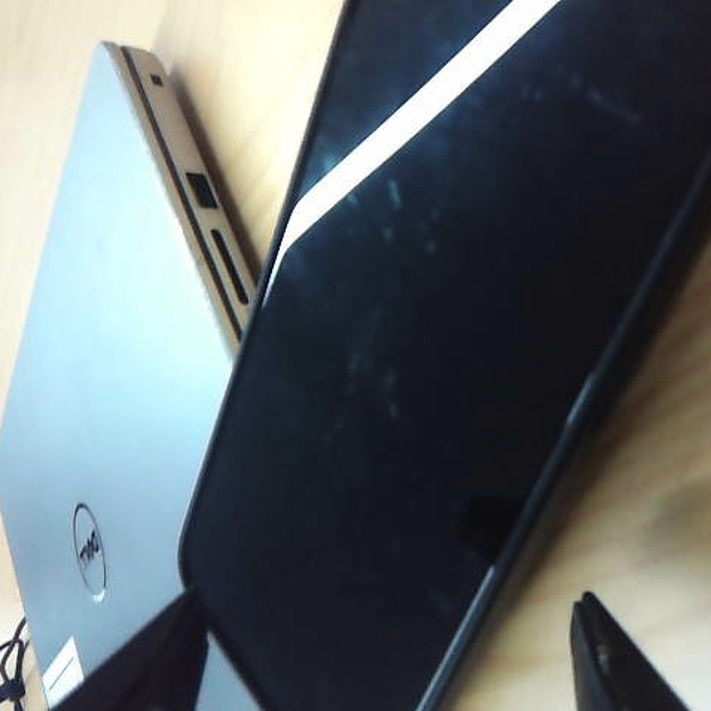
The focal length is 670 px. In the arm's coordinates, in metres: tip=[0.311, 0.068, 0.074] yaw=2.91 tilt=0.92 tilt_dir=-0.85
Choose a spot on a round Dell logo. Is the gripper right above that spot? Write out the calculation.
Round Dell logo: at (88, 546)
Where the gripper would land: (494, 580)
Error right in the image ≈ -0.229 m
Error up in the image ≈ -0.056 m (measured in the arm's xy plane; from this camera angle, the point appears above the landing spot)
Image right, in the arm's axes = (cos(yaw), sin(yaw)) = (cos(2.91), sin(2.91)) = (-0.973, 0.230)
Image up, in the arm's axes = (-sin(yaw), cos(yaw)) = (-0.230, -0.973)
Move = error right · image right + error up · image up = -0.229 · (-0.973, 0.230) + (-0.056) · (-0.230, -0.973) = (0.236, 0.002) m
Goal = tip + move = (0.311, 0.068) + (0.236, 0.002) = (0.547, 0.070) m
Distance to move = √(0.236² + 0.002²) = 0.236 m
Lined up (within 0.02 m)? 0.236 ≥ 0.02, so no
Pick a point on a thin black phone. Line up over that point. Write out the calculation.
Thin black phone: at (518, 167)
Where the gripper would land: (494, 580)
Error right in the image ≈ 0.003 m
Error up in the image ≈ 0.065 m
Image right, in the arm's axes = (cos(yaw), sin(yaw)) = (cos(2.91), sin(2.91)) = (-0.973, 0.230)
Image up, in the arm's axes = (-sin(yaw), cos(yaw)) = (-0.230, -0.973)
Move = error right · image right + error up · image up = 0.003 · (-0.973, 0.230) + 0.065 · (-0.230, -0.973) = (-0.018, -0.063) m
Goal = tip + move = (0.311, 0.068) + (-0.018, -0.063) = (0.293, 0.005) m
Distance to move = √((-0.018)² + (-0.063)²) = 0.066 m
Lined up before the move (within 0.02 m)? 0.066 ≥ 0.02, so no
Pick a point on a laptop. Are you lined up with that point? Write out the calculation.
Laptop: at (145, 289)
Where the gripper would land: (494, 580)
Error right in the image ≈ -0.143 m
Error up in the image ≈ 0.048 m
Image right, in the arm's axes = (cos(yaw), sin(yaw)) = (cos(2.91), sin(2.91)) = (-0.973, 0.230)
Image up, in the arm's axes = (-sin(yaw), cos(yaw)) = (-0.230, -0.973)
Move = error right · image right + error up · image up = -0.143 · (-0.973, 0.230) + 0.048 · (-0.230, -0.973) = (0.128, -0.080) m
Goal = tip + move = (0.311, 0.068) + (0.128, -0.080) = (0.439, -0.012) m
Distance to move = √(0.128² + (-0.080)²) = 0.151 m
Lined up (within 0.02 m)? 0.151 ≥ 0.02, so no
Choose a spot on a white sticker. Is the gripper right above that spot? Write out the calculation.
White sticker: at (63, 676)
Where the gripper would land: (494, 580)
Error right in the image ≈ -0.294 m
Error up in the image ≈ -0.141 m
Image right, in the arm's axes = (cos(yaw), sin(yaw)) = (cos(2.91), sin(2.91)) = (-0.973, 0.230)
Image up, in the arm's axes = (-sin(yaw), cos(yaw)) = (-0.230, -0.973)
Move = error right · image right + error up · image up = -0.294 · (-0.973, 0.230) + (-0.141) · (-0.230, -0.973) = (0.318, 0.070) m
Goal = tip + move = (0.311, 0.068) + (0.318, 0.070) = (0.629, 0.138) m
Distance to move = √(0.318² + 0.070²) = 0.326 m
Lined up (within 0.02 m)? 0.326 ≥ 0.02, so no
